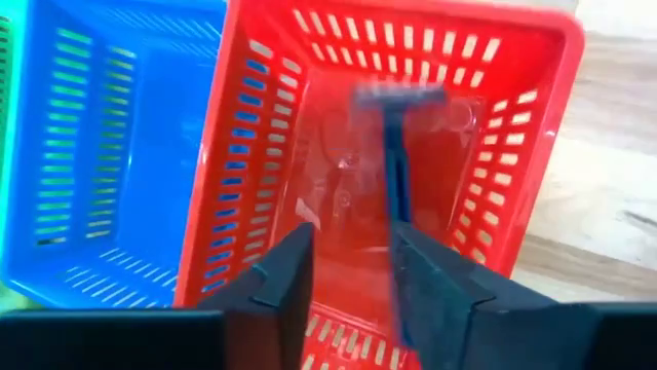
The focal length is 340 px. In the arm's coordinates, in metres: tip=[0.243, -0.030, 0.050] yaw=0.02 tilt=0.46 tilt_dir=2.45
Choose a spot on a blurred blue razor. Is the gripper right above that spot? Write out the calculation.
Blurred blue razor: at (395, 154)
Where the gripper would land: (390, 216)
Offset right in the picture ≈ 0.003 m
Offset up in the picture ≈ 0.029 m
Picture right, in the arm's axes = (cos(yaw), sin(yaw)) = (cos(0.02), sin(0.02)) = (1.000, 0.020)
Picture up, in the arm's axes = (-sin(yaw), cos(yaw)) = (-0.020, 1.000)
Move = offset right × picture right + offset up × picture up = 0.003 × (1.000, 0.020) + 0.029 × (-0.020, 1.000) = (0.002, 0.029) m
Goal = tip + move = (0.243, -0.030) + (0.002, 0.029) = (0.245, -0.001) m
Distance to move = √(0.002² + 0.029²) = 0.029 m
Lined up (within 0.02 m)? 0.029 ≥ 0.02, so no
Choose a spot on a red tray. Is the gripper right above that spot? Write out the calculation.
Red tray: at (309, 123)
Where the gripper would land: (390, 216)
Offset right in the picture ≈ -0.042 m
Offset up in the picture ≈ 0.046 m
Picture right, in the arm's axes = (cos(yaw), sin(yaw)) = (cos(0.02), sin(0.02)) = (1.000, 0.020)
Picture up, in the arm's axes = (-sin(yaw), cos(yaw)) = (-0.020, 1.000)
Move = offset right × picture right + offset up × picture up = -0.042 × (1.000, 0.020) + 0.046 × (-0.020, 1.000) = (-0.043, 0.045) m
Goal = tip + move = (0.243, -0.030) + (-0.043, 0.045) = (0.200, 0.015) m
Distance to move = √((-0.043)² + 0.045²) = 0.062 m
Lined up (within 0.02 m)? 0.062 ≥ 0.02, so no
